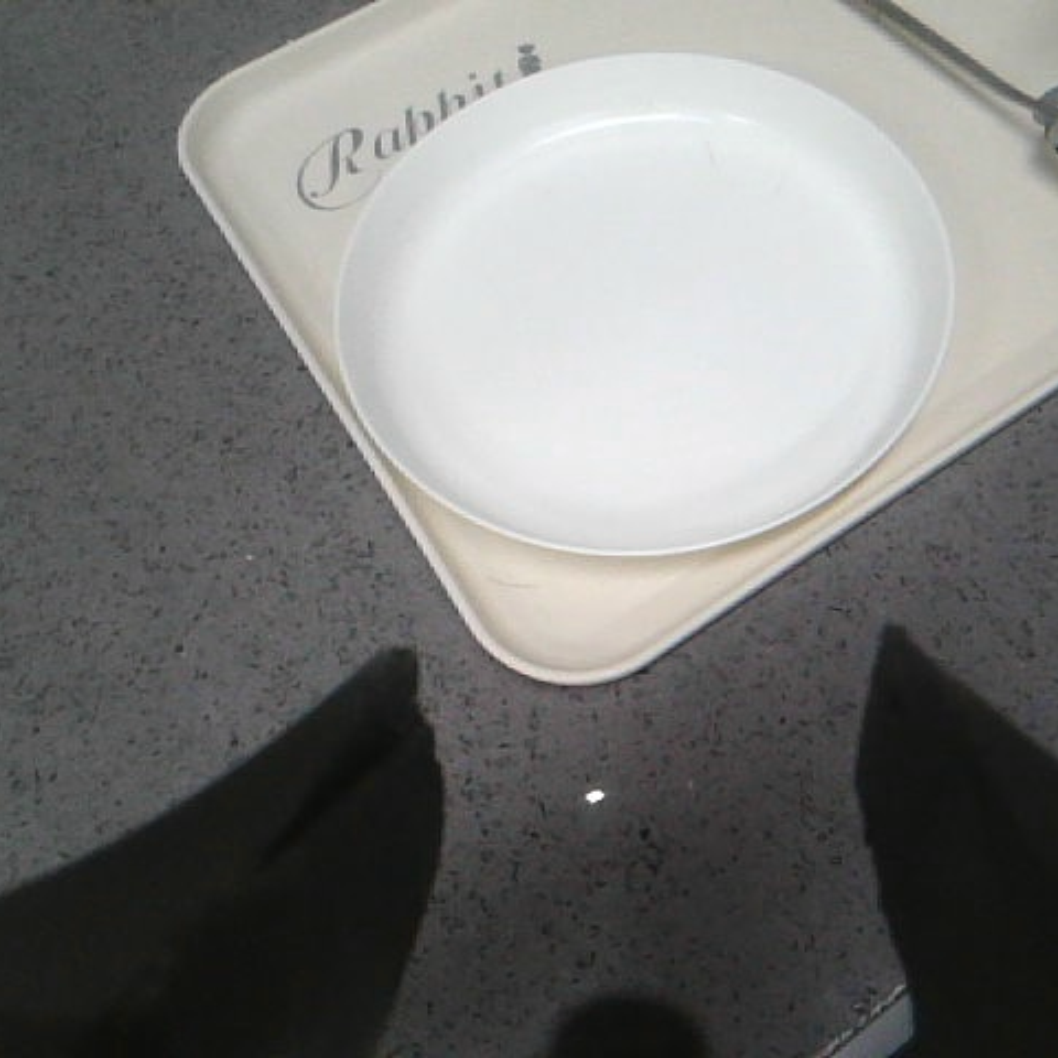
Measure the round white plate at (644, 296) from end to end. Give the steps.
Physical size ~ 18.0 cm
Edge pixels: (338, 305), (951, 305)
Size in pixels = 951 - 338 = 613 px
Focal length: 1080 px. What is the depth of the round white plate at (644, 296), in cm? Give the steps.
Depth = focal length * physical size / size in pixels = 1080 * 18.0 / 613 = 31.7 cm
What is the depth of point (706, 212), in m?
0.35
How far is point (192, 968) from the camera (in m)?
0.07
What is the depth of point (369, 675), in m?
0.11
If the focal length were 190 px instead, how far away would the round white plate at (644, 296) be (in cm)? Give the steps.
Depth = focal length * physical size / size in pixels = 190 * 18.0 / 613 = 5.6 cm
